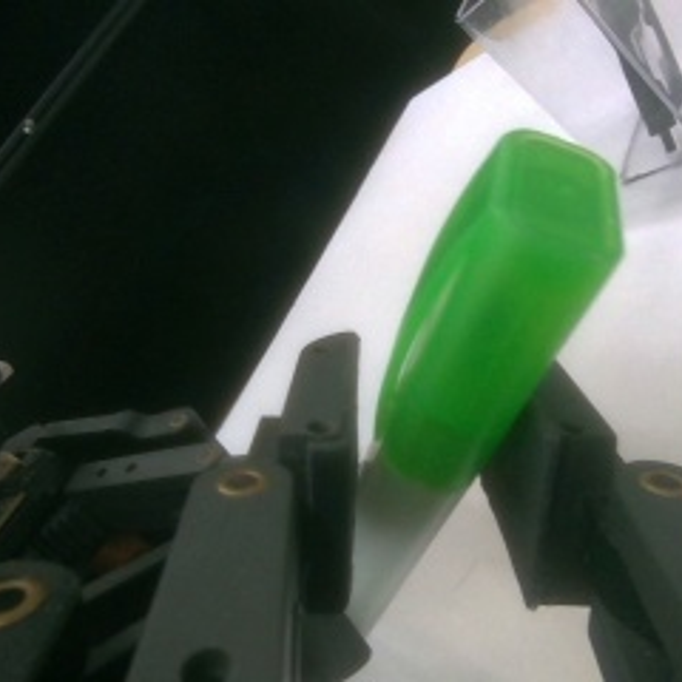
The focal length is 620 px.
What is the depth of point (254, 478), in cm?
7.5
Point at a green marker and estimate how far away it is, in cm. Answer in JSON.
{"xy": [524, 260], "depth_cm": 6.6}
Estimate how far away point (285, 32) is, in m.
1.358
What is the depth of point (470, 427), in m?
0.081
